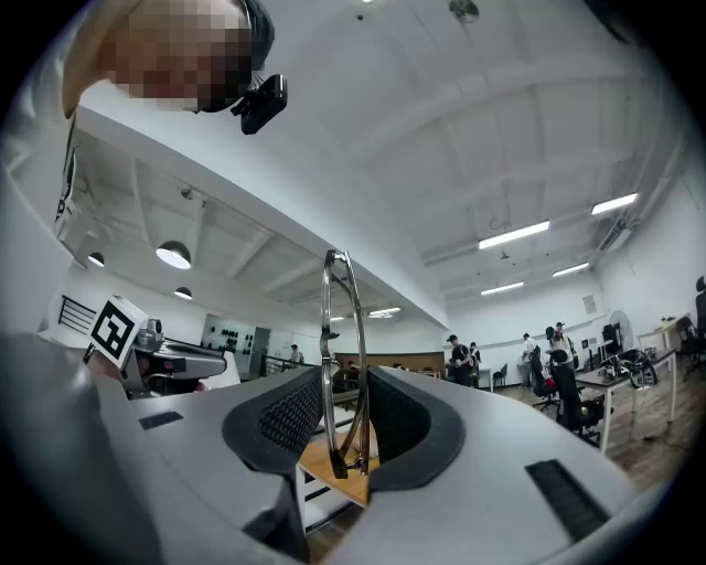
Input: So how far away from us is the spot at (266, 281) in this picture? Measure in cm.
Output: 526.9 centimeters, roughly.
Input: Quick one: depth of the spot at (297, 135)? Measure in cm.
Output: It's about 136.1 centimeters away.
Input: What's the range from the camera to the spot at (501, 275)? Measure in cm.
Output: I'd say 388.1 centimeters.
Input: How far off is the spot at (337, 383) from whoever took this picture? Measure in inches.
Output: Its depth is about 132.5 inches.
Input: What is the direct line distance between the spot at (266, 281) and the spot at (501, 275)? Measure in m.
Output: I'd say 7.335 meters.
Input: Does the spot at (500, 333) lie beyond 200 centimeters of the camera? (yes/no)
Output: Yes
